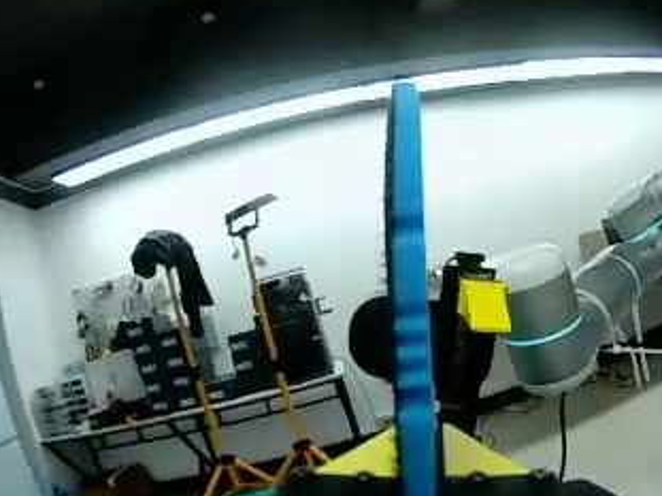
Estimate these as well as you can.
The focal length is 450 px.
Please tell me the depth of the spot at (196, 179) as seen from the camera. In meters, please. Format: JSON
Answer:
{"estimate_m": 3.29}
Need depth of the spot at (62, 439) from the camera. In meters, please. Format: JSON
Answer:
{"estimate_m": 2.69}
Please report the distance between the lens and the spot at (509, 86). In meters, please. Format: JSON
Answer:
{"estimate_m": 3.27}
What's the as-the-crow-flies distance from the spot at (62, 439) to the spot at (509, 86)? In meters, please. Format: JSON
Answer:
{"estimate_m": 4.43}
what depth is the spot at (177, 139) at
In meters, please. Format: JSON
Answer:
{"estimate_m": 3.08}
